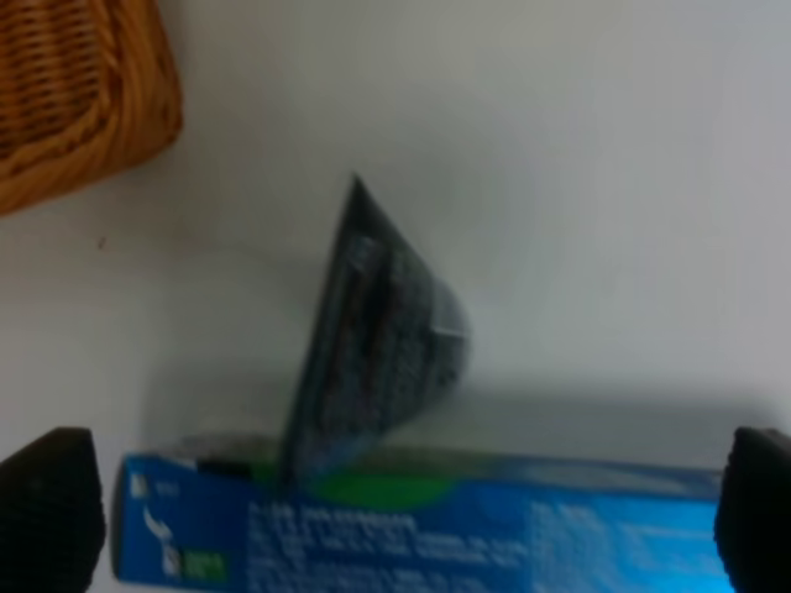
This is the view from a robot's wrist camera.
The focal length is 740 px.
(1) sideways and vertical correction to aim the gripper at the basket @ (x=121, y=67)?
Solution: left: 9.9 cm / up: 4.9 cm
(2) Give me the range from the camera to the basket.
Solution: approximately 26.3 cm
